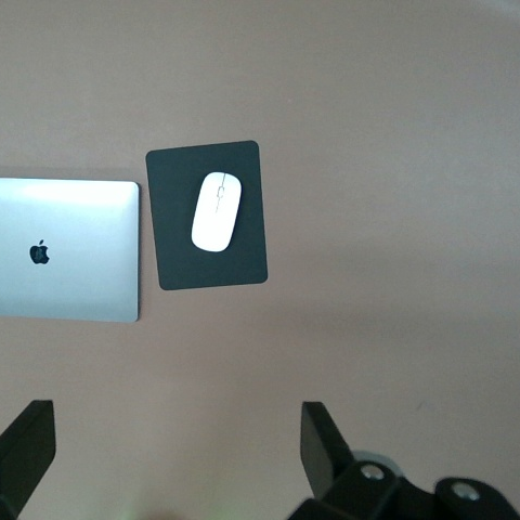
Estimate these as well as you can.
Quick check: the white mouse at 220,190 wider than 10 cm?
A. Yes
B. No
B
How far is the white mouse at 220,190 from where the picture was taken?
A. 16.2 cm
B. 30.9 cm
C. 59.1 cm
C
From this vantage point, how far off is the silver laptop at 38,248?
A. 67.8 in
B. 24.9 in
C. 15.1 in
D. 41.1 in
B
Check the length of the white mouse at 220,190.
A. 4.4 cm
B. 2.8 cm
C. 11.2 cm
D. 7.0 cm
C
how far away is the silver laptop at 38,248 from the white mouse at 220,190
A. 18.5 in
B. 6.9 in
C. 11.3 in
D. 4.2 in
C
